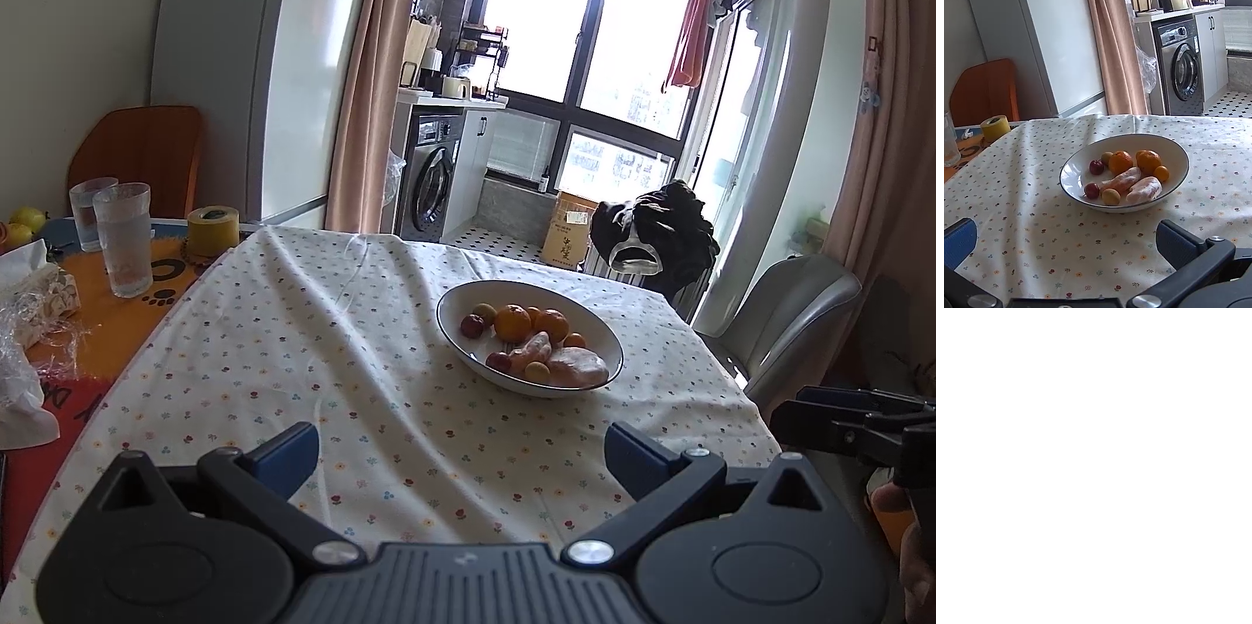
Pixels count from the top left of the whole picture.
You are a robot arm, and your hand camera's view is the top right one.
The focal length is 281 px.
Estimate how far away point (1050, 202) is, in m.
0.463
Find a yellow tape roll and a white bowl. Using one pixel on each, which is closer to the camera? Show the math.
Yellow tape roll: at (995, 128), depth ≈ 76.5 cm
White bowl: at (1076, 169), depth ≈ 48.8 cm
Depths: 48.8 < 76.5
Answer: white bowl
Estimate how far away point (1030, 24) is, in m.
1.123
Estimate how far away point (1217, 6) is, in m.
2.045
